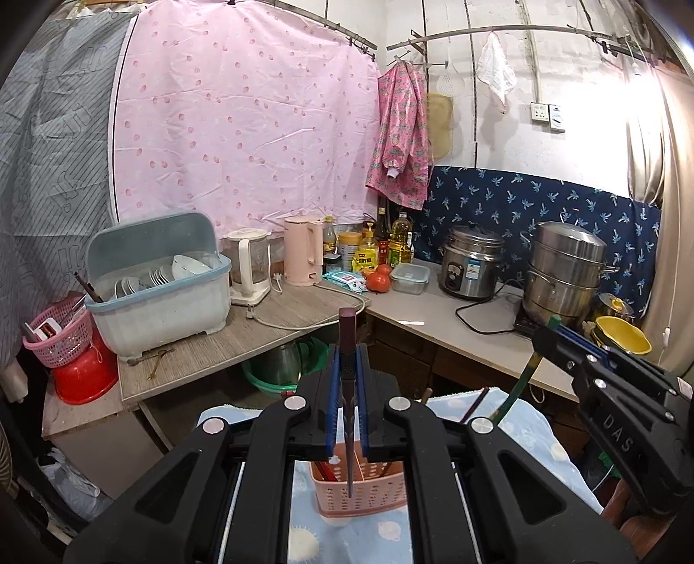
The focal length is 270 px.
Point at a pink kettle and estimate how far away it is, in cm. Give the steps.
Position in the image: (302, 231)
Edge pixels: (303, 216), (303, 285)
Apparent size = 285 − 216 = 69 px
Physical size ≈ 25.4 cm
Distance from the camera = focal length × physical size ÷ apparent size = 270 × 25.4 ÷ 69 = 99.4 cm
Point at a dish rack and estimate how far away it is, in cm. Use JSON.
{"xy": [150, 318], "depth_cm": 49.1}
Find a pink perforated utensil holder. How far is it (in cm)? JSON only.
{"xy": [374, 494], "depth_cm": 26.9}
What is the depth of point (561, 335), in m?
0.119
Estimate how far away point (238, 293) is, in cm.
83.2
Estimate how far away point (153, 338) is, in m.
0.513
